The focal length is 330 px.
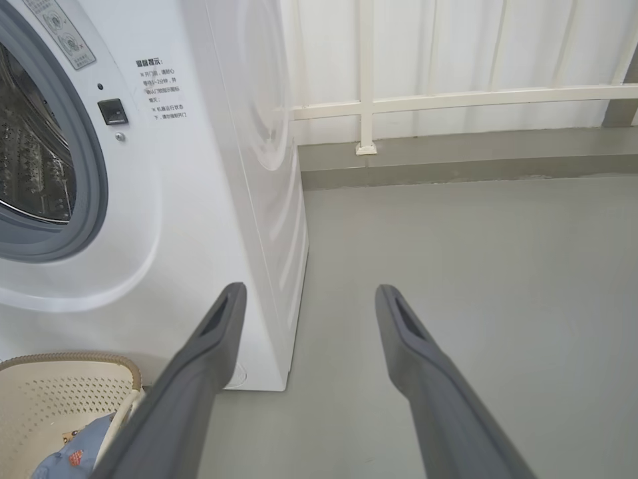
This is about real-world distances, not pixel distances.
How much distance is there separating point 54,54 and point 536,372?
2.391 feet

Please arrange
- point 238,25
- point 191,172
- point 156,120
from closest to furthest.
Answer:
point 156,120
point 191,172
point 238,25

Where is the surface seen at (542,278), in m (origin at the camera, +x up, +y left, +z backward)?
(-0.081, -0.459, -0.685)

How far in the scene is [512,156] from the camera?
1008 mm

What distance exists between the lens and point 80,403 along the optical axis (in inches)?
20.20

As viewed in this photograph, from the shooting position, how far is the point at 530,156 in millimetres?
995

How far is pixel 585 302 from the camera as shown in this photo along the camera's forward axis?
2.048 ft

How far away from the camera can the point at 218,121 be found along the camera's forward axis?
282mm

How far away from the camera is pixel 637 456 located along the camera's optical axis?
0.412m

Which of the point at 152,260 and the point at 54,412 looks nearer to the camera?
the point at 152,260

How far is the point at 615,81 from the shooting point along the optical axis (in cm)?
99.6

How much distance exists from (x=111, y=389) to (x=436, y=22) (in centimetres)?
116.1

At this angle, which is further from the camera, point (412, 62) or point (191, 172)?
point (412, 62)

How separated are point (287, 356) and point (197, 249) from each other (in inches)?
10.86

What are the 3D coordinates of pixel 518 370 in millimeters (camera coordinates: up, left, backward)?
(-209, -319, -531)

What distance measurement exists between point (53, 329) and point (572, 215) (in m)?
1.127

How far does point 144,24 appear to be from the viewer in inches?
8.85

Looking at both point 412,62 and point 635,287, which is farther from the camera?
point 412,62

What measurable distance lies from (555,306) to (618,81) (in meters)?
0.848

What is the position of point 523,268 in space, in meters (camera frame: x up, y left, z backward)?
(-0.061, -0.439, -0.716)

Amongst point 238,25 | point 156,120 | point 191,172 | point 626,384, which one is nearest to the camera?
point 156,120

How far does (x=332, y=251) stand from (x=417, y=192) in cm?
37.7

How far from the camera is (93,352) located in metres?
0.479
